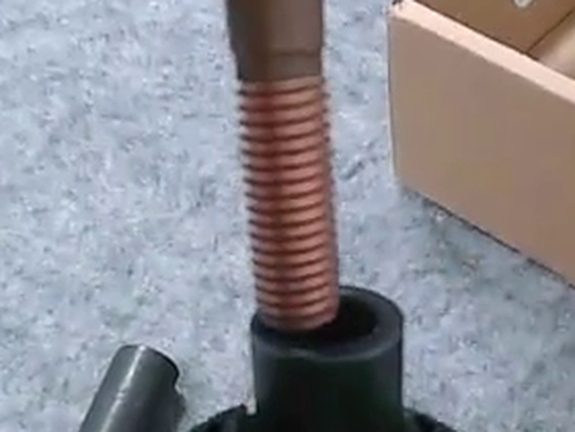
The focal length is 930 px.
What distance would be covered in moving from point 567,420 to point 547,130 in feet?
0.245

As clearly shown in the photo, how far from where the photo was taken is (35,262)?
28.9cm

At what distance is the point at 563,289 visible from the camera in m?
0.259

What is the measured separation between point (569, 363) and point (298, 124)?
16.3cm

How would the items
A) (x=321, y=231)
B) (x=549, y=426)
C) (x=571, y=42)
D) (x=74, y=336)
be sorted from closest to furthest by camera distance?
1. (x=321, y=231)
2. (x=549, y=426)
3. (x=74, y=336)
4. (x=571, y=42)

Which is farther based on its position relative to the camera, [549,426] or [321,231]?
[549,426]

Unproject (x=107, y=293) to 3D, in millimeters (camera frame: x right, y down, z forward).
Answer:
(-52, 23, 279)

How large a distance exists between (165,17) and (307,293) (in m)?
0.266

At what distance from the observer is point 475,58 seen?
227mm

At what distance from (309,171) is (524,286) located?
0.168m

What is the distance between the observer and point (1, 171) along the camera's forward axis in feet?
1.038

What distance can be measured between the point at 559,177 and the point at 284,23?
0.146 m

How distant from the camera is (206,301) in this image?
27.3cm

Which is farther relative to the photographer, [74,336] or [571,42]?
[571,42]

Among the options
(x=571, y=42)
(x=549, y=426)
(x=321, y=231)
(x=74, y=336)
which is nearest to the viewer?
(x=321, y=231)

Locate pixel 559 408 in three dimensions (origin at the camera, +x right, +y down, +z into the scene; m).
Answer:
(0.071, 0.050, 0.235)

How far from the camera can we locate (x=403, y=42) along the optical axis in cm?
24.4

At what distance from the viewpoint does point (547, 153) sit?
23.0 centimetres

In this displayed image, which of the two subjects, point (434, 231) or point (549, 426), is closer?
point (549, 426)

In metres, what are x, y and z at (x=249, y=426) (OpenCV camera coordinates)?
(-0.005, 0.029, 0.126)

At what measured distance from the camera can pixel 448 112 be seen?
9.77 inches

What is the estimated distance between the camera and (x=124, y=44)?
35.4 cm

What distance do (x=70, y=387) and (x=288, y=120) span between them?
174 mm
